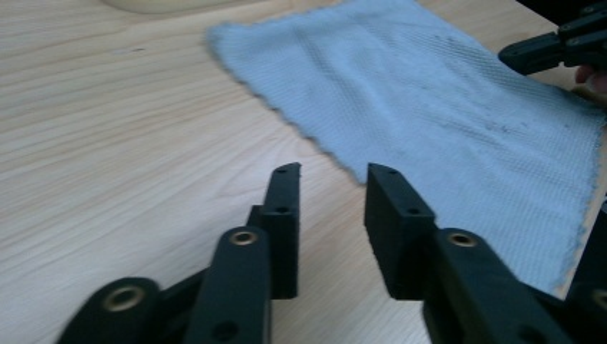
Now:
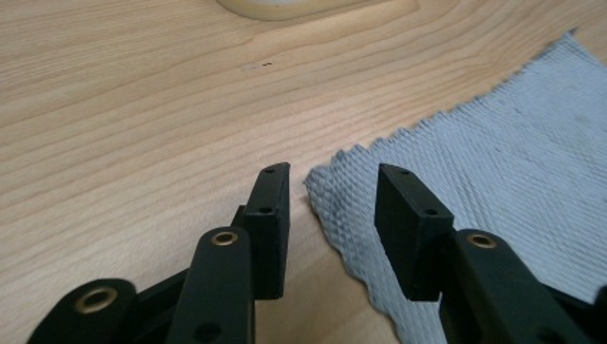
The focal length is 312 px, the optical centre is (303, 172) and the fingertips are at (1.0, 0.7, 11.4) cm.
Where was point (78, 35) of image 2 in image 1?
out of view
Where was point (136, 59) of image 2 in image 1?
[1, 41]
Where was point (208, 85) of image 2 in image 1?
[75, 66]
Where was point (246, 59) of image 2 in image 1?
[118, 45]
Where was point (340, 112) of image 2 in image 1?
[202, 89]
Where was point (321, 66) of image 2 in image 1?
[191, 52]
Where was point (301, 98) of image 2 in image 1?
[166, 77]
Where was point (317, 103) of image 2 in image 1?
[181, 82]
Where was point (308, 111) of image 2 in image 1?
[171, 88]
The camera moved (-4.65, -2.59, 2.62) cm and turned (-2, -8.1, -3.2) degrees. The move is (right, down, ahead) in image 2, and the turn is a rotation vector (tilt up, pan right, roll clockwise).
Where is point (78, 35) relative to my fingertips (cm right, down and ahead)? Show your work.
Same point in image 1: out of view, so can't triangulate
Depth: about 15.1 cm
Right of the camera: about -11.1 cm
Down from the camera: about -6.7 cm
Offset = (right, down, depth) - fingertips = (-11.1, -6.7, 15.1) - (1.0, 0.7, 11.4) = (-12.1, -7.4, 3.7) cm
If I closed now, would that point be between the fingertips? no
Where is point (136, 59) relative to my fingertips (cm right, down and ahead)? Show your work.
Same point in image 1: (1, 41)
Lens distortion: small
Without the rotation = (1, 41) rotated by (2, 8.1, 3.2) degrees = (80, 30)
Parallax in x = 80 - 136 = -56 px
Pixels from centre = 80 - 303 = -223 px
Depth = (focal length * move right - pixels from centre * move ahead) / parallax = (312 * (-4.65) - (-223) * 2.62) / (-56) = (-1450.8 - (-584.26)) / (-56) = -866.54 / (-56) = 15.5 cm
Right of the camera = (x - centre x) * depth / focal length = (136 - 303) * 15.5 / 312 = -8.3 cm
Down from the camera = (y - centre y) * depth / focal length = (59 - 172) * 15.5 / 312 = -5.6 cm
Offset = (right, down, depth) - fingertips = (-8.3, -5.6, 15.5) - (1.0, 0.7, 11.4) = (-9.3, -6.3, 4.1) cm
If I closed now, would that point be between the fingertips? no
